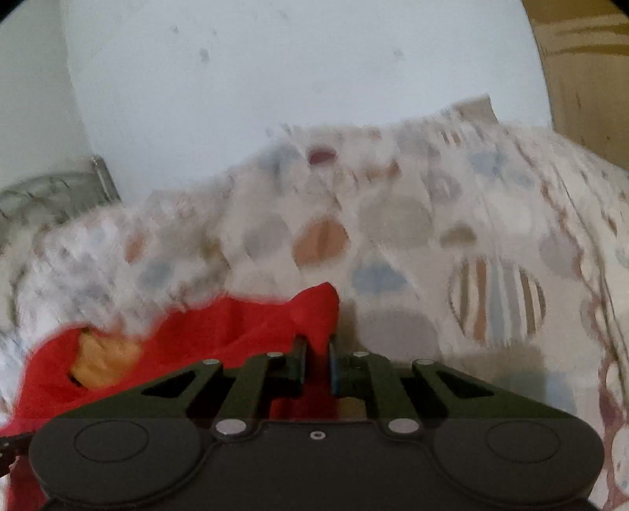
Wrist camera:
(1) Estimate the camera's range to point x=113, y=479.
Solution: about 1.3 inches
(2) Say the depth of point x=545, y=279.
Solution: about 7.2 inches
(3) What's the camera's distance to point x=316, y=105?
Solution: about 41.2 inches
